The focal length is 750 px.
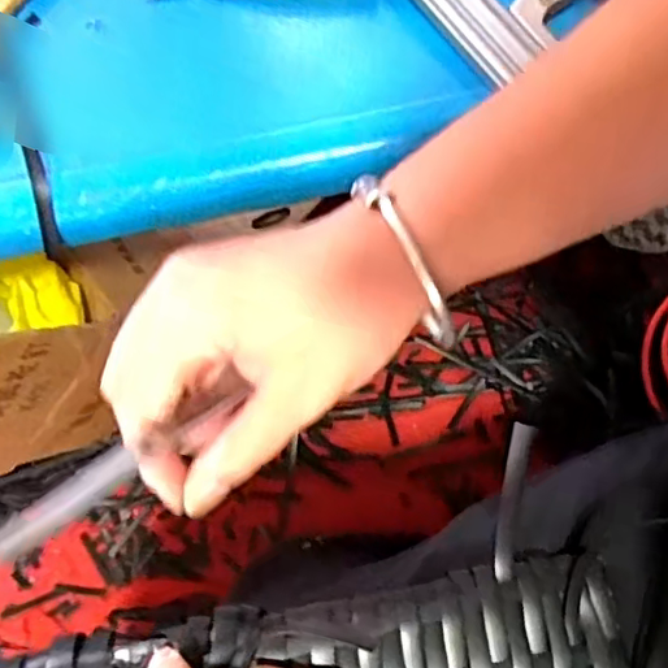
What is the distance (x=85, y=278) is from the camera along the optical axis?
2.475 feet

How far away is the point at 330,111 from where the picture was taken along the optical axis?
469 mm

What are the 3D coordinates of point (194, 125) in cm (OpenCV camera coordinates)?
(-7.7, -11.9, 47.0)

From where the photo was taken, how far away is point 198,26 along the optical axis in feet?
1.677

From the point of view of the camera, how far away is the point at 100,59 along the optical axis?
19.90 inches

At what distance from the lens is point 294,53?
49.8cm

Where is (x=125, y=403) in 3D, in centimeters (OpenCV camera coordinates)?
(-6.9, 2.5, 26.7)

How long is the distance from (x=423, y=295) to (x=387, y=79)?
253 millimetres

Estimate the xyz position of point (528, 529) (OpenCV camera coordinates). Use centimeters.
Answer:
(9.3, 9.4, 33.8)

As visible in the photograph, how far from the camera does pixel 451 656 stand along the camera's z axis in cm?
28.6

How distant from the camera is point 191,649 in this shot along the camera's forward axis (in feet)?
0.913

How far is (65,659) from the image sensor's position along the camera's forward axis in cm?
28.2

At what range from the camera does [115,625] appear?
85.6cm
